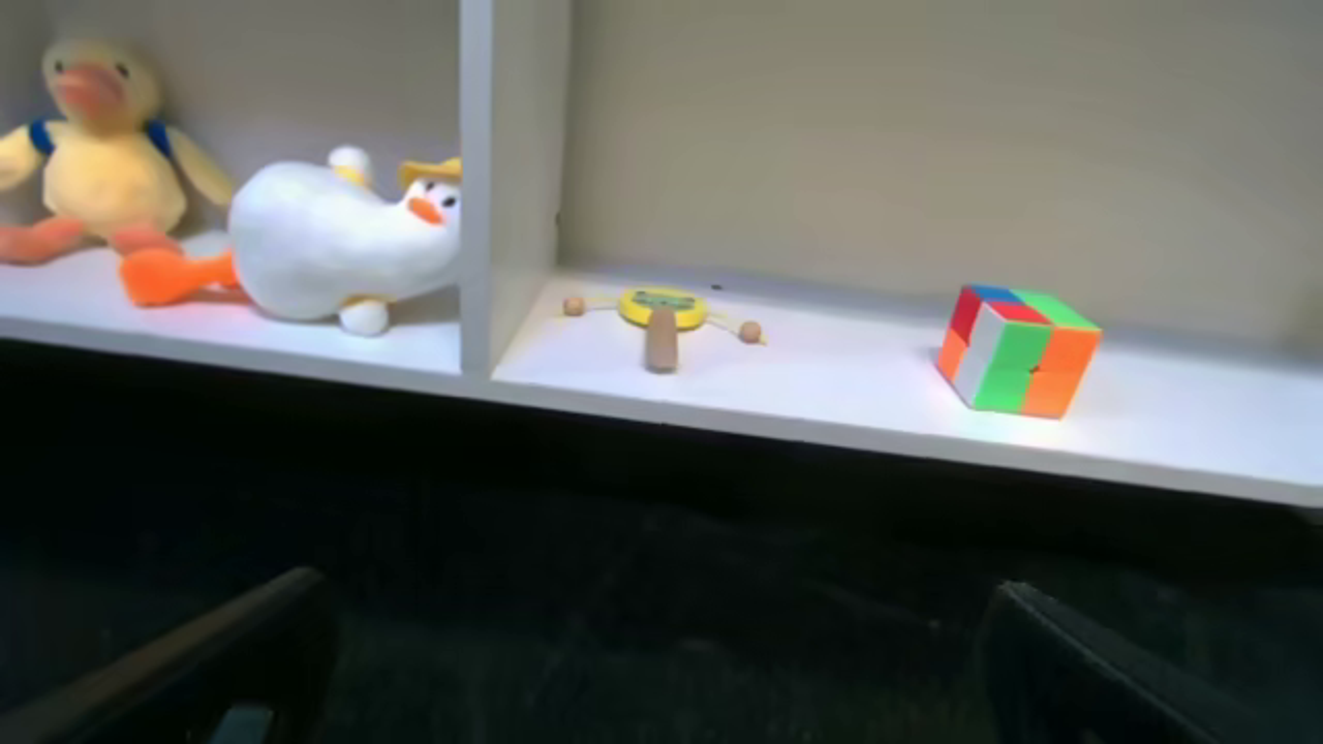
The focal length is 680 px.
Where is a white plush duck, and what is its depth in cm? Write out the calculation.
Location: (342, 238)
Opposite edges: (283, 317), (301, 164)
Size in pixels = sqrt((301 - 283)^2 + (317 - 164)^2) = 154 px
Real size ≈ 7.5 cm
Distance from the camera = focal length * real size / size in pixels = 680 * 7.5 / 154 = 33.1 cm
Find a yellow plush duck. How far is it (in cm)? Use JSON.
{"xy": [94, 153], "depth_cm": 37.4}
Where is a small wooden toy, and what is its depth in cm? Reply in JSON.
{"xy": [662, 319], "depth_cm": 36.3}
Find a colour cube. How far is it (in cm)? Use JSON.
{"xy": [1018, 350], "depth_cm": 32.2}
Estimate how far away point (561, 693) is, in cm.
27.3
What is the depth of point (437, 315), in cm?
36.1
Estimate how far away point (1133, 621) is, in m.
0.345
